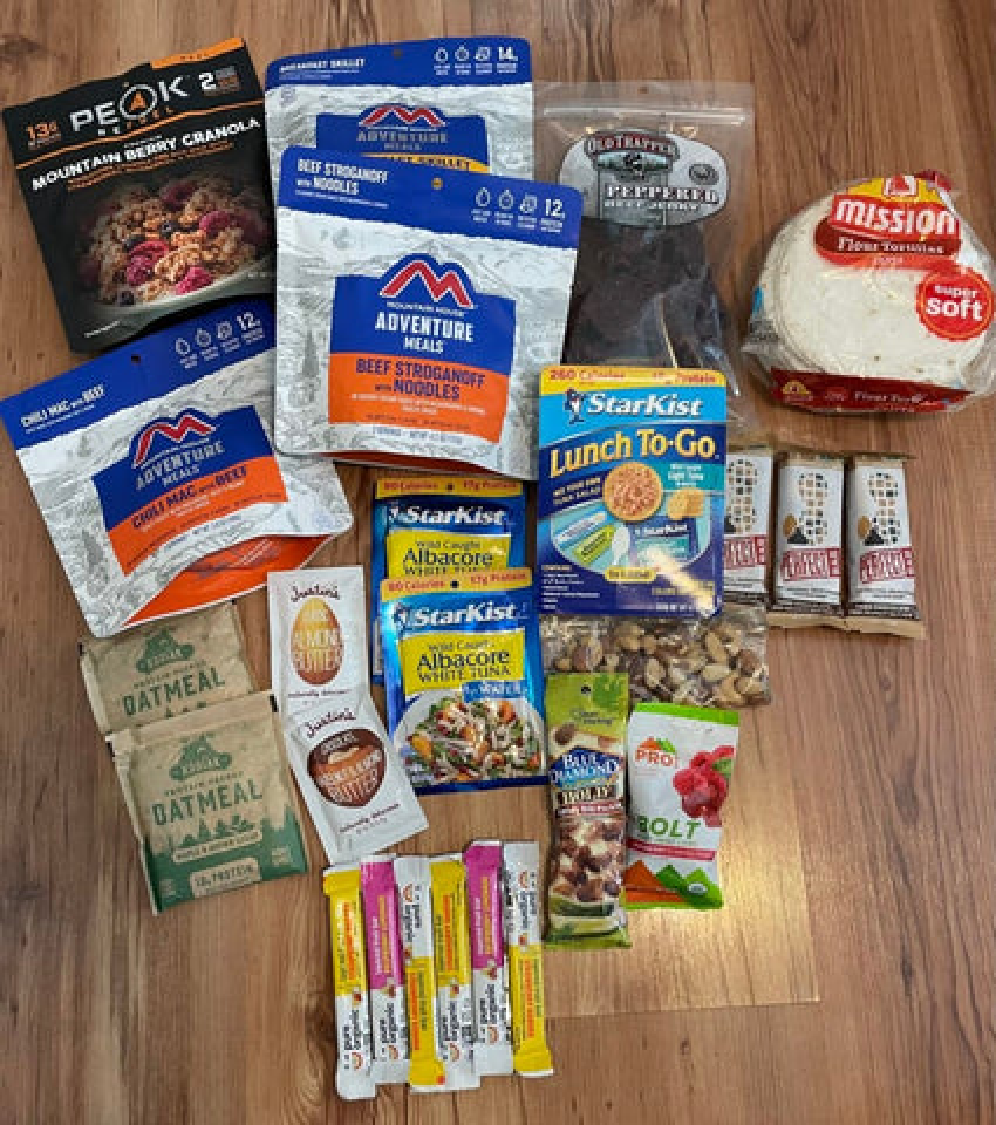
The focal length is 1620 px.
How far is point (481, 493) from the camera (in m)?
1.067
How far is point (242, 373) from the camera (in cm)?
106.0
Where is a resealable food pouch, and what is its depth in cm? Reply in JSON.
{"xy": [652, 216], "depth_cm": 108.2}
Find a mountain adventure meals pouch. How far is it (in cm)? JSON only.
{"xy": [418, 310], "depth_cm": 103.7}
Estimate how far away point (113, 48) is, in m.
1.139
